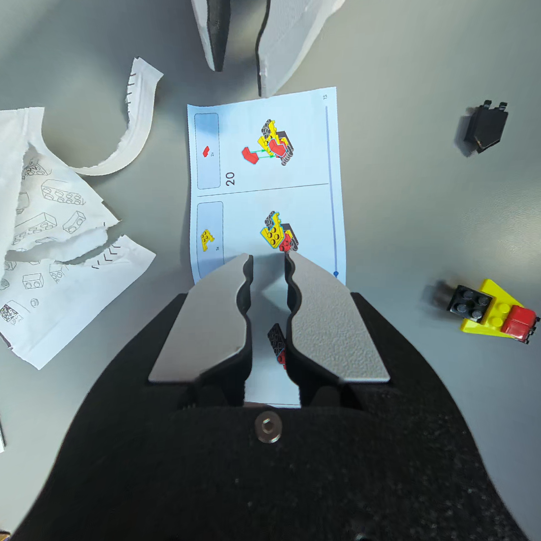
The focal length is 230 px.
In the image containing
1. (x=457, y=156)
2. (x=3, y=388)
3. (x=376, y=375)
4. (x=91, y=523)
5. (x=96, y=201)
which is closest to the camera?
(x=91, y=523)

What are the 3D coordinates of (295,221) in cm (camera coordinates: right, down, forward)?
(1.7, -3.2, 14.9)

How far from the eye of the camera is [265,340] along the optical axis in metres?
0.154

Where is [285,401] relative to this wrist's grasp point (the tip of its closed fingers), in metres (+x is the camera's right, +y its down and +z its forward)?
(0.011, 0.097, 0.008)

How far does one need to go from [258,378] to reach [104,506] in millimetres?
121

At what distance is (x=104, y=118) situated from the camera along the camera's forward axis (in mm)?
175

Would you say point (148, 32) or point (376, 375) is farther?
point (148, 32)

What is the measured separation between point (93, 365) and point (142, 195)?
137 millimetres

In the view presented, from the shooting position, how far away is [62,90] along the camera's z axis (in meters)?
0.180

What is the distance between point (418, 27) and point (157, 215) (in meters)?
0.210

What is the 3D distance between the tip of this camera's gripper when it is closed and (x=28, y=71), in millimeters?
251

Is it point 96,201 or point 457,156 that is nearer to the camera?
point 457,156

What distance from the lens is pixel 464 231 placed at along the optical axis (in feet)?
0.454

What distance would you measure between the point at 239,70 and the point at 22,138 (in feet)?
0.464

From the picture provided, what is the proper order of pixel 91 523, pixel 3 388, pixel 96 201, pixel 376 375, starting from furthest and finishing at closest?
1. pixel 3 388
2. pixel 96 201
3. pixel 376 375
4. pixel 91 523

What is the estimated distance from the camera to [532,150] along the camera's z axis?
133 mm

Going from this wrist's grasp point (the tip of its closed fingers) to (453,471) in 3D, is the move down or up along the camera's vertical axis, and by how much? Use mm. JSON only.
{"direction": "down", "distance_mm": 51}

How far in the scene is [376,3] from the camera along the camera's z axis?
14.6 centimetres

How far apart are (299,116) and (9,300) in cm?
25.6

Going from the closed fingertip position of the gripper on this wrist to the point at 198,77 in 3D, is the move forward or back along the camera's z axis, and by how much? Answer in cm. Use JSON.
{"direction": "forward", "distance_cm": 2.0}

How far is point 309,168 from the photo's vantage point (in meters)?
0.151

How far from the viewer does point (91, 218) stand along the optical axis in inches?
6.24

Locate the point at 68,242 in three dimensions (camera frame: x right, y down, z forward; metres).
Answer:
(-0.149, -0.021, 0.168)

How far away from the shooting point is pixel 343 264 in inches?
5.74

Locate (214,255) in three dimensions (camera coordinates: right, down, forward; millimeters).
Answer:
(-39, -10, 157)

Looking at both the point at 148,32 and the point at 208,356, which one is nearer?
the point at 208,356

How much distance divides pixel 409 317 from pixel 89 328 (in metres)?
0.232
